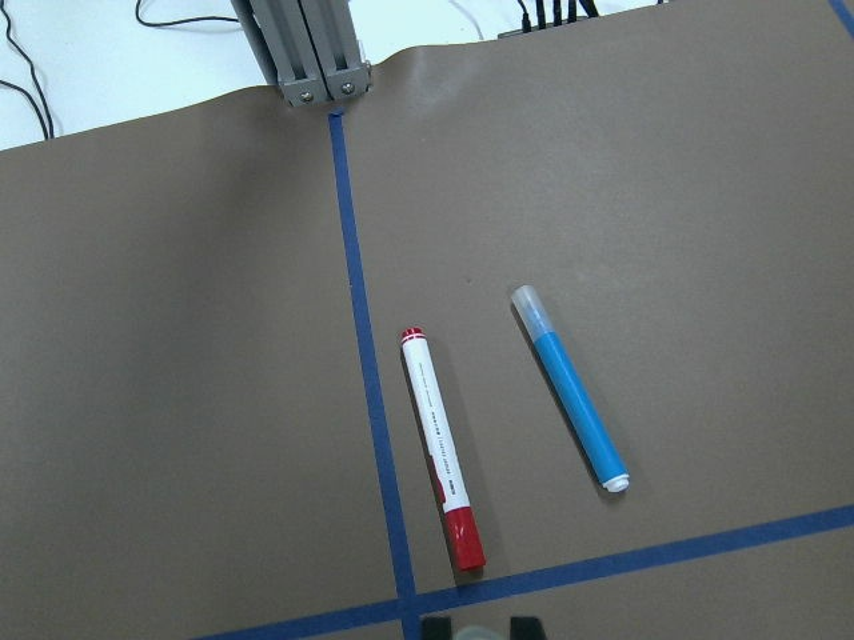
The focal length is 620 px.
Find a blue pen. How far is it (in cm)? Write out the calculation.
Position in the image: (603, 456)
Edges: (519, 288), (620, 491)
Apparent size = sqrt((620 - 519)**2 + (491 - 288)**2) = 227 px
Physical size ~ 13.9 cm
Depth = focal length * physical size / apparent size = 620 * 13.9 / 227 = 38.0 cm
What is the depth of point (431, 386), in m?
0.380
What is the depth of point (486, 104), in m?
0.480
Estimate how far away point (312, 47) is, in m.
0.452
